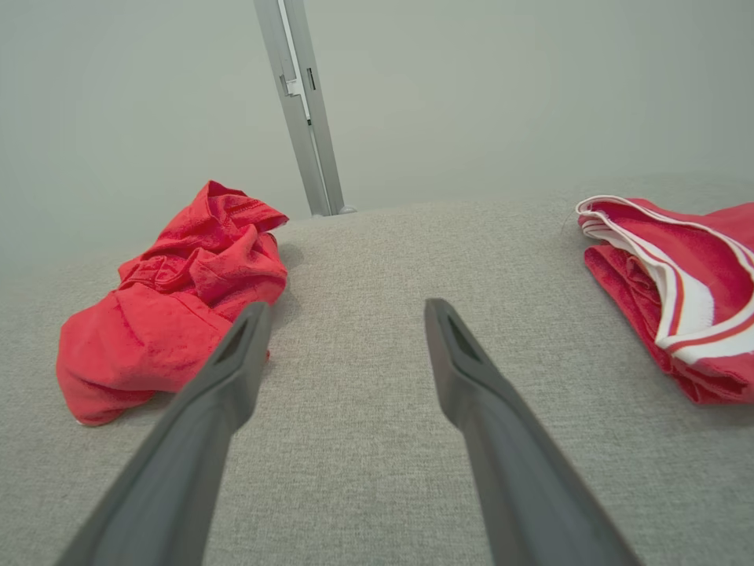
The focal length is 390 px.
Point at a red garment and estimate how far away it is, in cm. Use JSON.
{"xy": [140, 340], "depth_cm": 22.9}
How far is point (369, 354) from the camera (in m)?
0.248
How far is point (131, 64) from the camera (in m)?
0.684
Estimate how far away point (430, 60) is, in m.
0.632
